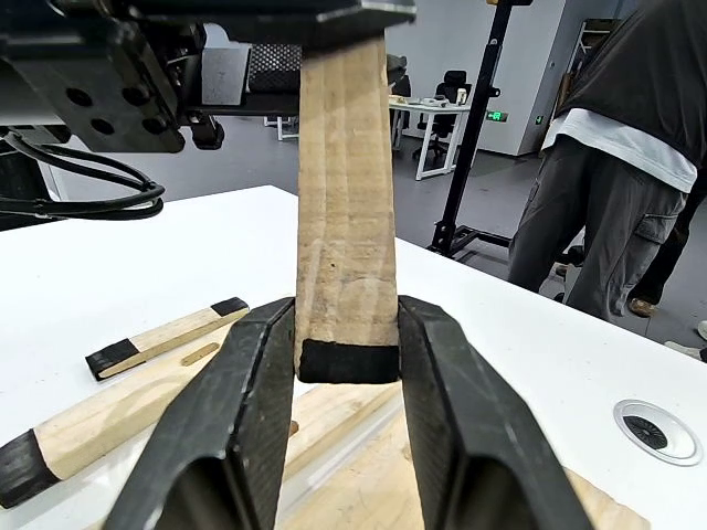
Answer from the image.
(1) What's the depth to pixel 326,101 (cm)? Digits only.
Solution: 10.8
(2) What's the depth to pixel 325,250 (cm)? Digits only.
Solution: 10.2
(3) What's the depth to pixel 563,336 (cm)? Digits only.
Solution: 35.3
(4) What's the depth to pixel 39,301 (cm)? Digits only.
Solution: 34.7
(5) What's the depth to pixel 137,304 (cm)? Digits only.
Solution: 35.4
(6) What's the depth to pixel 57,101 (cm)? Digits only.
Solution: 9.8
